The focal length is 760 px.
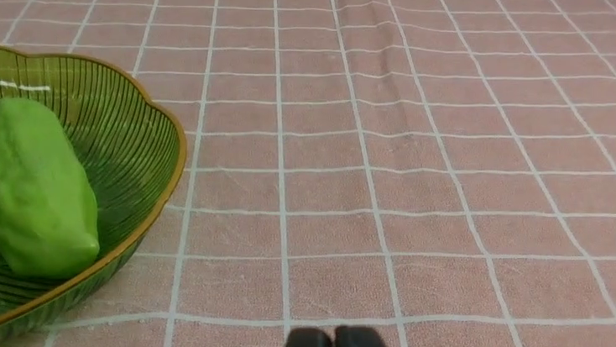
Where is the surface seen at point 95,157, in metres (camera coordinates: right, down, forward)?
(-0.114, -0.009, 0.409)

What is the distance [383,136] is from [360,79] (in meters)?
0.074

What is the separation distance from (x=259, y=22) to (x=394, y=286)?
0.306m

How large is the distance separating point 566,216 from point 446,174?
0.067m

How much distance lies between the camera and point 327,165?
16.71 inches

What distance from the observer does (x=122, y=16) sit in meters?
0.588

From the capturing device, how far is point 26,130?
0.333 m

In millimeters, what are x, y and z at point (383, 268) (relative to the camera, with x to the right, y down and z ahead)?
(35, 44, 353)

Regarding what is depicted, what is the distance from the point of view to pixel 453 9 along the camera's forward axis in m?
0.625

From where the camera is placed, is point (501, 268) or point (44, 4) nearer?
point (501, 268)

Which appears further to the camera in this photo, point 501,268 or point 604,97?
point 604,97

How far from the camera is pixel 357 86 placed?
0.504m

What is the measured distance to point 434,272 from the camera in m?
0.352

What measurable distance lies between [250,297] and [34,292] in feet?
0.302

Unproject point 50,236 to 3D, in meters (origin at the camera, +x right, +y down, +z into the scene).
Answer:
(-0.103, 0.025, 0.306)

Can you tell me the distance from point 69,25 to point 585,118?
37.1cm

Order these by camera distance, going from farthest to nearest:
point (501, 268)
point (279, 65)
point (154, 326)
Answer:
point (279, 65) > point (501, 268) > point (154, 326)

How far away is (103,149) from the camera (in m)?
0.409

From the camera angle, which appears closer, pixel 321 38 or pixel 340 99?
pixel 340 99

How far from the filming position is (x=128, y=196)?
0.377m

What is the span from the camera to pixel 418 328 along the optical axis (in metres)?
0.321

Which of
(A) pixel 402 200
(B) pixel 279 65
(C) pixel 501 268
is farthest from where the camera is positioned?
(B) pixel 279 65

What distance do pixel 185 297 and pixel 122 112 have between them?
0.126 m
